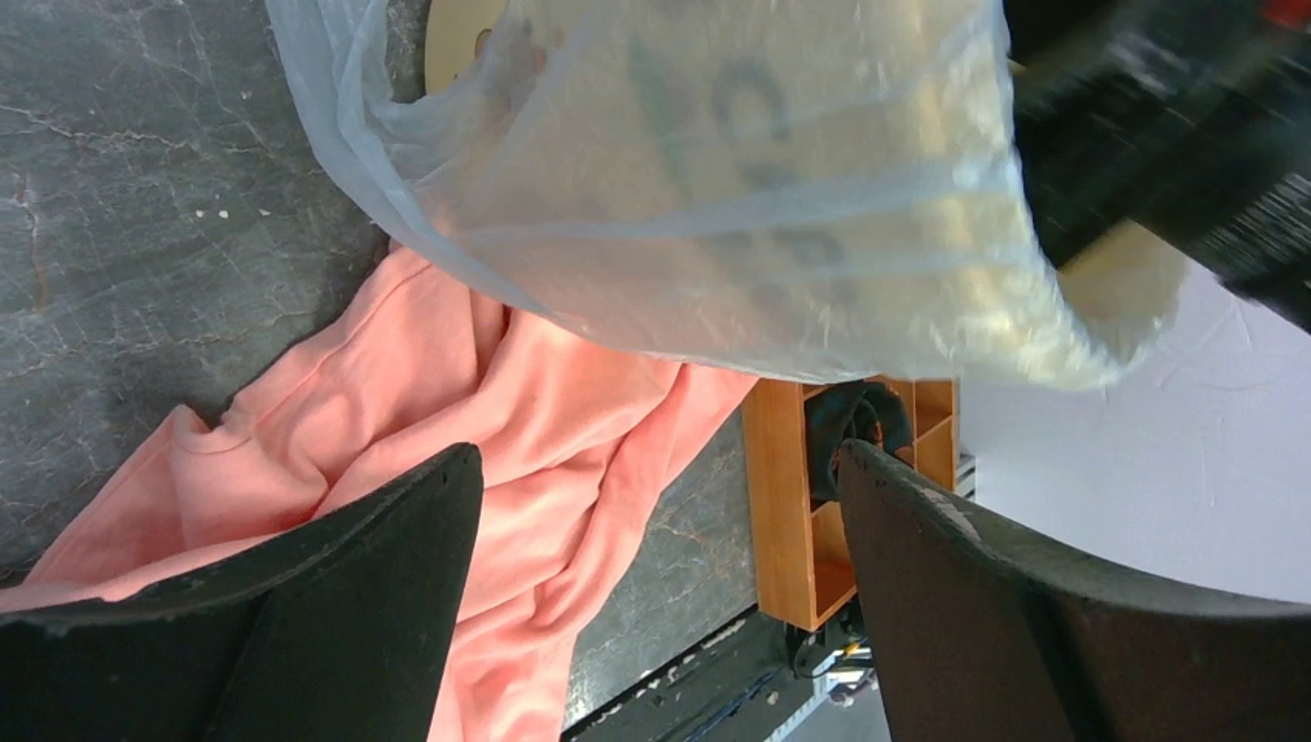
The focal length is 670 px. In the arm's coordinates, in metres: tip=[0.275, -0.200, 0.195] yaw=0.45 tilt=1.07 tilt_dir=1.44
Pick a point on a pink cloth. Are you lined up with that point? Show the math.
Pink cloth: pixel (439, 370)
Where the gripper would land if lowered vertically: (365, 403)
Gap right in the picture ≈ 0.028 m
Gap up in the picture ≈ 0.013 m
Picture right, in the arm's axes = (cos(yaw), sin(yaw)) = (cos(0.45), sin(0.45)) = (0.900, 0.435)
Picture up, in the arm's axes = (-sin(yaw), cos(yaw)) = (-0.435, 0.900)
Move = gap right * picture right + gap up * picture up = 0.028 * (0.900, 0.435) + 0.013 * (-0.435, 0.900) = (0.020, 0.024) m
Target = tip + move = (0.275, -0.200) + (0.020, 0.024) = (0.295, -0.176) m
Length of the move = sqrt(0.020^2 + 0.024^2) = 0.031 m
Lined up (within 0.02 m)? 0.031 >= 0.02, so no
